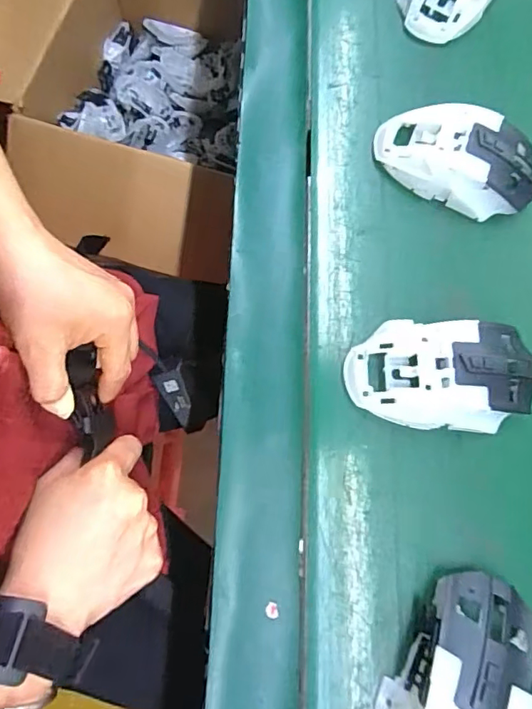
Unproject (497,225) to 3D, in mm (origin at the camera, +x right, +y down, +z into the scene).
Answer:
(163, -95, 357)

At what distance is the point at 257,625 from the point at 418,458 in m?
0.133

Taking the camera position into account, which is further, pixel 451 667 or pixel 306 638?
pixel 306 638

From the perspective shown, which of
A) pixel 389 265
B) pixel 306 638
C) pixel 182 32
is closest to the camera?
pixel 306 638

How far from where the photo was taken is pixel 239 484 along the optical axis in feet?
1.048

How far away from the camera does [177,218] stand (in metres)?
0.721

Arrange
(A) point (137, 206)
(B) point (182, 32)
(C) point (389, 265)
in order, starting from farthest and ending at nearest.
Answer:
(B) point (182, 32)
(A) point (137, 206)
(C) point (389, 265)

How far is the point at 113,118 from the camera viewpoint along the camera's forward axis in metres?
0.887

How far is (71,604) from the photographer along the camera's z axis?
0.976 ft

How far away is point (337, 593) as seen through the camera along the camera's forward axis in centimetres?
31.3

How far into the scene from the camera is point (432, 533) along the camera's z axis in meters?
0.321

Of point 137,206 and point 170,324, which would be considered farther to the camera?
point 137,206

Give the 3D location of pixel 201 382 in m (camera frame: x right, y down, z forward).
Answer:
(-0.061, 0.020, 0.489)

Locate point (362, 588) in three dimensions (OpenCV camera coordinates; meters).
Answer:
(0.055, 0.128, 0.314)

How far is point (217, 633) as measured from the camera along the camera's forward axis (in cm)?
30.4

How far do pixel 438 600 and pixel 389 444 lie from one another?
0.085 m

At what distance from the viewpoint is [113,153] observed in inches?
28.02

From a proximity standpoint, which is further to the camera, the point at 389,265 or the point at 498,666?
the point at 389,265

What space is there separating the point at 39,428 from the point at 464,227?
316 millimetres

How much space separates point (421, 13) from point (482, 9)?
0.050 meters

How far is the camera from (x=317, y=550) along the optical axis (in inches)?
12.52

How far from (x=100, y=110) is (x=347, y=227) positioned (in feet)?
2.365

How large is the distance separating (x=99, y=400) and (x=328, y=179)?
0.223 meters
